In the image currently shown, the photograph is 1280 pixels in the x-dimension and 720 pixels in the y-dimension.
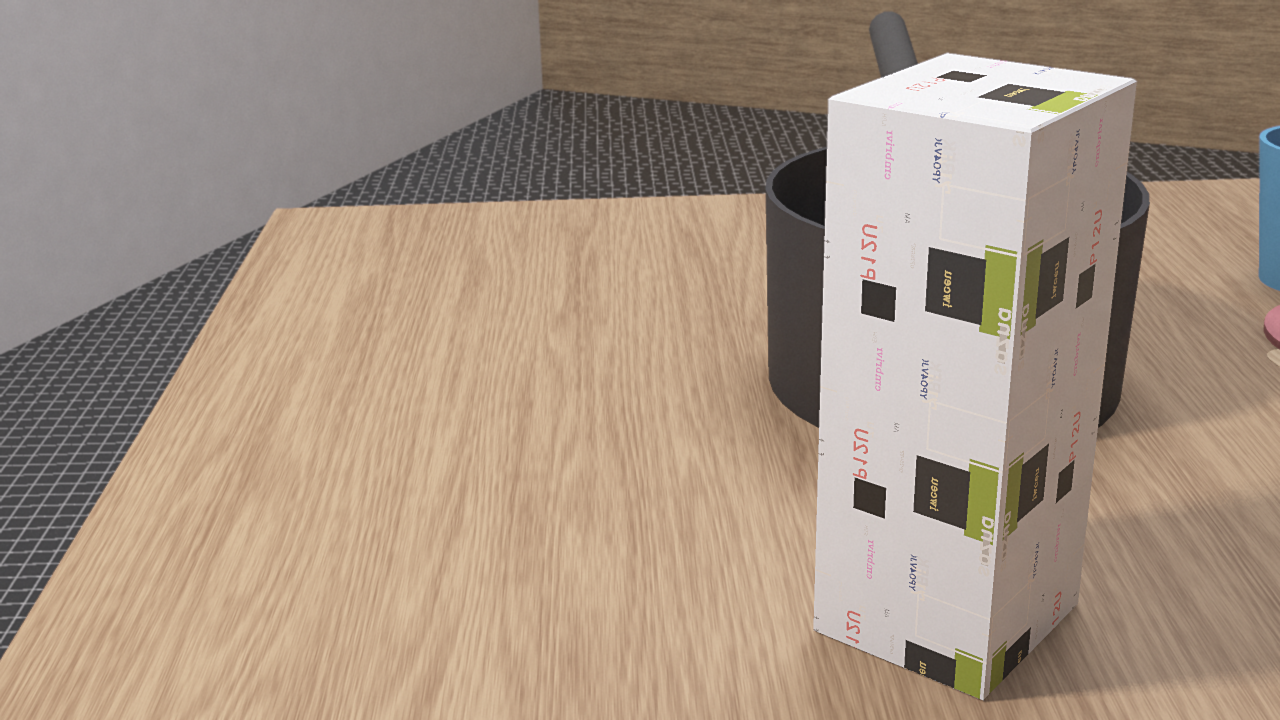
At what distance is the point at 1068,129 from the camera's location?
43.2 cm

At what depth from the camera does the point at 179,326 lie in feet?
9.908

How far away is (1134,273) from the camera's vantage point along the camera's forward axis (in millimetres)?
652

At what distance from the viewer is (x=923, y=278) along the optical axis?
0.451 metres

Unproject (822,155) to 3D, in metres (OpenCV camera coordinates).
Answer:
(0.090, -0.101, 0.741)

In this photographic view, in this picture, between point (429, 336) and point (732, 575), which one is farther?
point (429, 336)

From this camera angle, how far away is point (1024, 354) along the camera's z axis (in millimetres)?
447

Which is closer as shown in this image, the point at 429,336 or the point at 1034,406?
the point at 1034,406

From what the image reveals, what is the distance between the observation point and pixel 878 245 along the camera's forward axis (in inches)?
18.01

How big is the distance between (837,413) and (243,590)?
0.769 feet

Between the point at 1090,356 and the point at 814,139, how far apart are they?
3738 millimetres

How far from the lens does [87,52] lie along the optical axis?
118.03 inches

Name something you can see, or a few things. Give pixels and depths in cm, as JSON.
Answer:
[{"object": "box", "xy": [964, 357], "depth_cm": 45.1}]

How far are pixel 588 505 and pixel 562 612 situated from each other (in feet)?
0.257

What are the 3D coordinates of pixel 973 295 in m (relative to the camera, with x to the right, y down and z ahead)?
(0.098, -0.019, 0.442)

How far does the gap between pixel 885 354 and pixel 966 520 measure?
58 millimetres

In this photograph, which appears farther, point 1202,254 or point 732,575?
point 1202,254

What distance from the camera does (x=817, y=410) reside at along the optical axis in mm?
671
